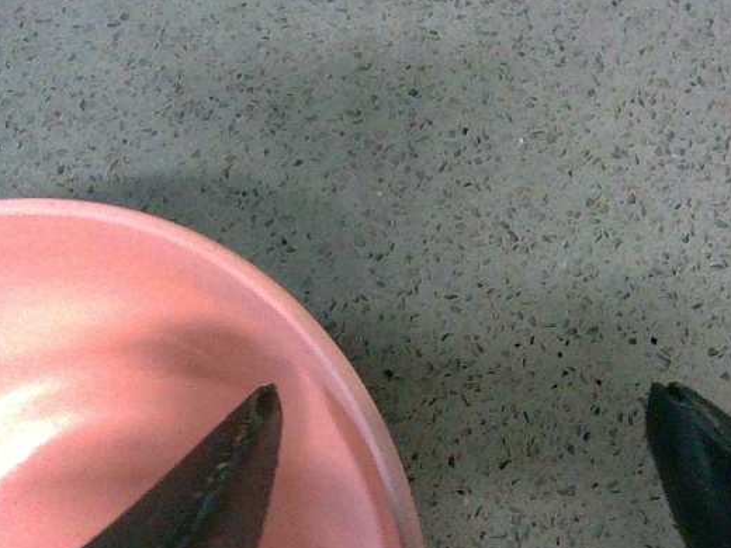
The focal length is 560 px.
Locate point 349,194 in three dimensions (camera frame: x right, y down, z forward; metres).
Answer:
(-0.004, -0.023, 0.160)

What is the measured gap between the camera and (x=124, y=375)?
0.139 metres

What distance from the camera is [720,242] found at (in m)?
0.146

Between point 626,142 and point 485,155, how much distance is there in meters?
0.041

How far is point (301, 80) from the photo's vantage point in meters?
0.173

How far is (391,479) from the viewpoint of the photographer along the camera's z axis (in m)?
0.084

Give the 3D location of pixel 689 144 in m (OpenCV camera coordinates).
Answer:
(0.094, -0.038, 0.156)

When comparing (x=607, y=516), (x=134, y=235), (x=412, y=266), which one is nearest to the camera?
(x=134, y=235)

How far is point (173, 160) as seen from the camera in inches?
6.62

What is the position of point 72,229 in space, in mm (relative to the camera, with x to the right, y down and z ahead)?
(-52, -8, 102)

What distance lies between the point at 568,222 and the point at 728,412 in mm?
62

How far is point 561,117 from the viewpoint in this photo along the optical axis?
0.531 feet

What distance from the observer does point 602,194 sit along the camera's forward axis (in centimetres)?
15.3

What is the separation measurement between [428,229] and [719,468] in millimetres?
94

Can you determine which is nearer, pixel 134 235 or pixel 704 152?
pixel 134 235

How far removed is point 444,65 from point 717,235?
93mm

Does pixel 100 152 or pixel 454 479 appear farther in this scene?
pixel 100 152

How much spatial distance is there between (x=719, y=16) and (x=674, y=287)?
0.094 meters

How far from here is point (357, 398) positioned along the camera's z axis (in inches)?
3.44

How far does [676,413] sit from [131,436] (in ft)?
0.401

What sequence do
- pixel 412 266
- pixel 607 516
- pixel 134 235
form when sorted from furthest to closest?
pixel 412 266
pixel 607 516
pixel 134 235

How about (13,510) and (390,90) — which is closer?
(13,510)

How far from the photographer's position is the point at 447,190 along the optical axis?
0.517ft
